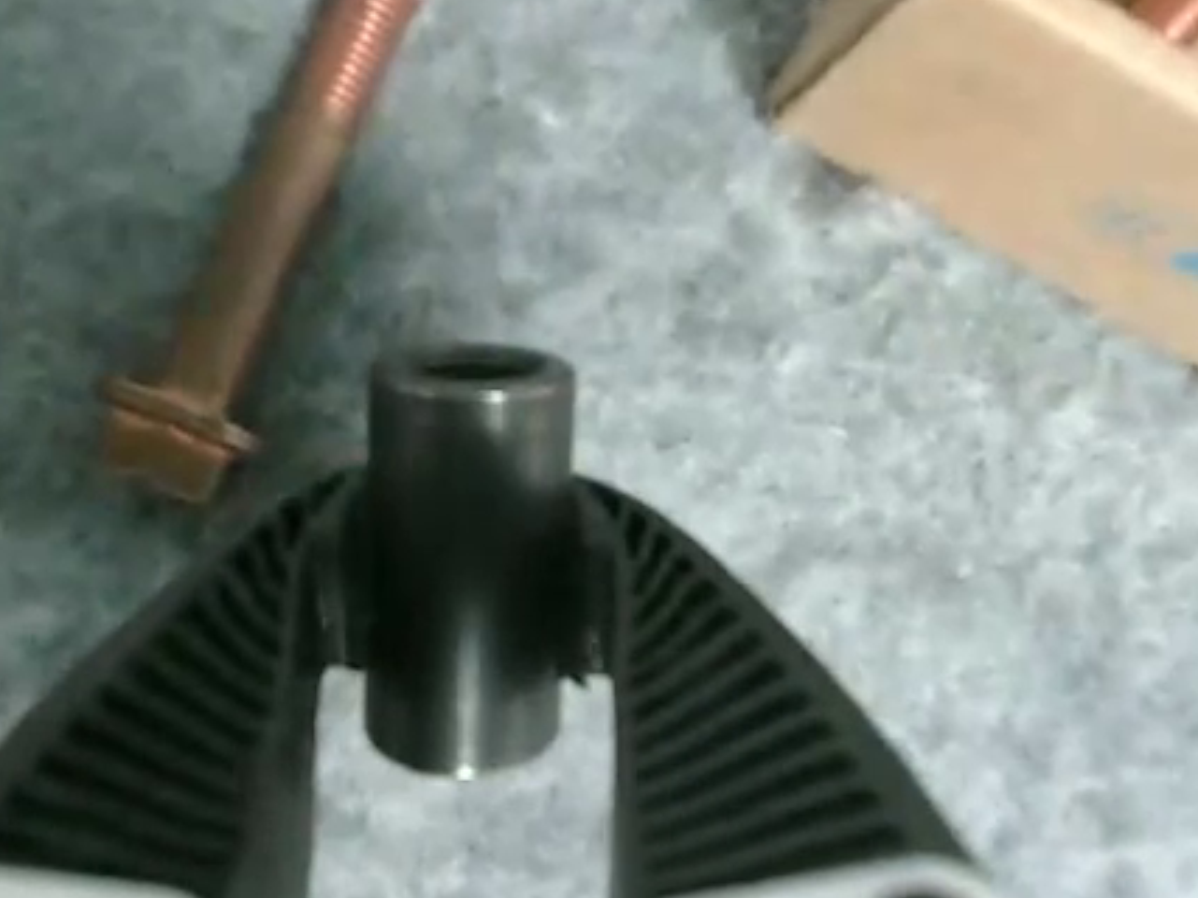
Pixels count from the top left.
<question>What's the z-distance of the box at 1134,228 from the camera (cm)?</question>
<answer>13.9 centimetres</answer>
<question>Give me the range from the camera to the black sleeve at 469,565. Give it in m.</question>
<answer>0.110 metres</answer>
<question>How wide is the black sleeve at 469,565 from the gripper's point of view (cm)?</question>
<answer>2.1 centimetres</answer>
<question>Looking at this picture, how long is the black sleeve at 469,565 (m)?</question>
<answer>0.038 metres</answer>
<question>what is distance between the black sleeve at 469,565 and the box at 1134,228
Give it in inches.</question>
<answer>3.3 inches</answer>
